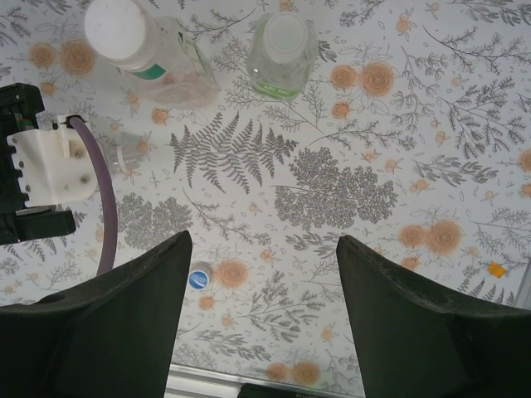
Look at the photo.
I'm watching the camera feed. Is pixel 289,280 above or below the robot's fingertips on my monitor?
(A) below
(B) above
(A)
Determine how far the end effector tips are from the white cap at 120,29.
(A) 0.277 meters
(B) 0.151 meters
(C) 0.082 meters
(B)
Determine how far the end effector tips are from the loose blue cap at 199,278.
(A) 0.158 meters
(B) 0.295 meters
(B)
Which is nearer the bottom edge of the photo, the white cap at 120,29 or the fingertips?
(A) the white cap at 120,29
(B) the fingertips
(B)
